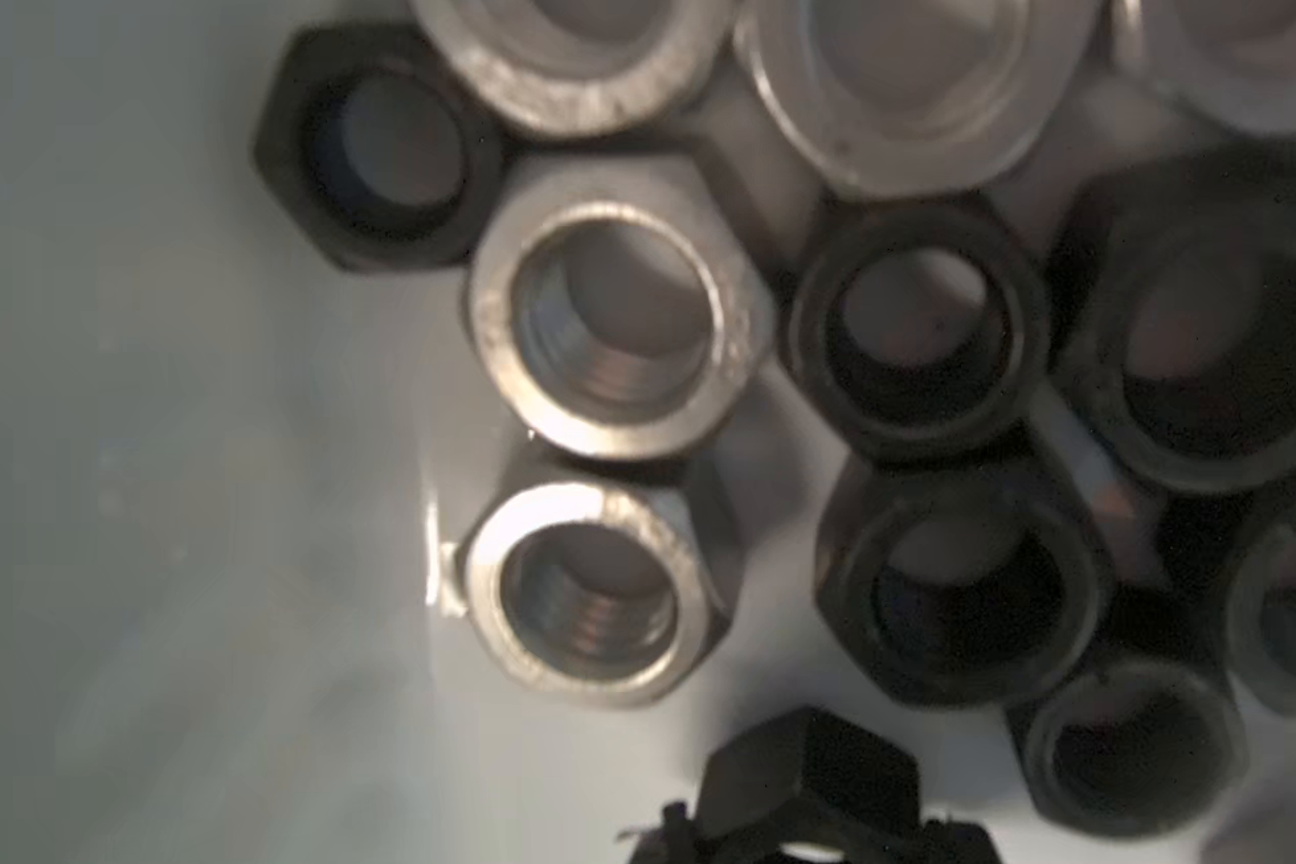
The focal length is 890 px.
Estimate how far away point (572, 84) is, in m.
0.067
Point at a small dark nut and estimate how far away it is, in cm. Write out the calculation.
Pixel: (912, 408)
Edges: (782, 339), (1050, 320)
Apparent size = √((1050 - 782)² + (339 - 320)²) = 269 px
Physical size ≈ 2.2 cm
Depth = focal length · physical size / apparent size = 890 · 2.2 / 269 = 7.3 cm
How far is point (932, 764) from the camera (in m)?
0.098
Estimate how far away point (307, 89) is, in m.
0.070
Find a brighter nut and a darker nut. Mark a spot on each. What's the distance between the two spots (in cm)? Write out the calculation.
Brighter nut: at (604, 556), depth ≈ 9.0 cm
Darker nut: at (806, 799), depth ≈ 8.4 cm
Offset across the image ≈ 2.9 cm
Depth offset = 9.0 - 8.4 = 0.6 cm
Total distance = √(offset across the image² + depth offset²) = √(2.9² + 0.6²) = 3.0 cm
